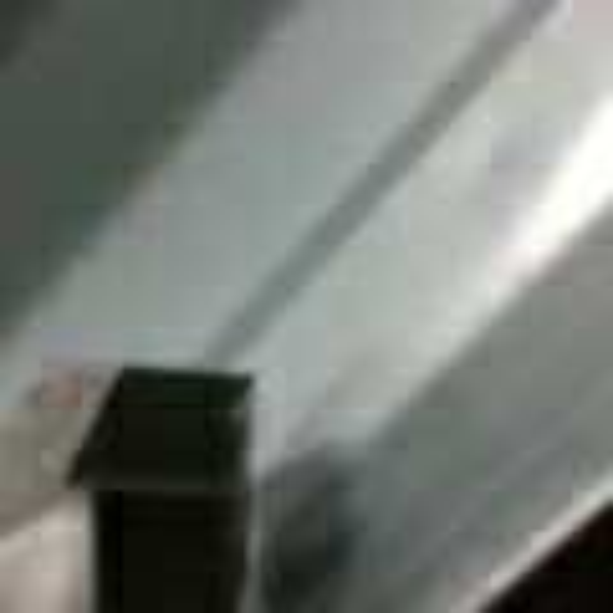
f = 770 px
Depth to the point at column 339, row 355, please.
Estimated at 156 millimetres.
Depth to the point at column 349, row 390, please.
Estimated at 153 millimetres.
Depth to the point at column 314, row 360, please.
Estimated at 158 millimetres.
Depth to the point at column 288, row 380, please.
Estimated at 159 millimetres.
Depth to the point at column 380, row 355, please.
Estimated at 153 millimetres.
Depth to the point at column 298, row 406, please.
Estimated at 157 millimetres.
